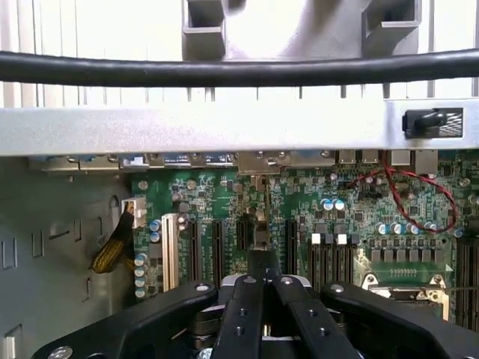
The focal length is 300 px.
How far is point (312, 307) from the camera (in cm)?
9.1
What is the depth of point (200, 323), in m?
0.102
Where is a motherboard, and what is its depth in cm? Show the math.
Location: (331, 229)
Edges: (134, 240), (465, 240)
Size in the image = 465 − 134 = 331 px
True size ≈ 27.8 cm
Distance from the camera = focal length × true size ÷ size in the image = 300 × 27.8 ÷ 331 = 25.2 cm
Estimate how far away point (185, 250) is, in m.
0.256
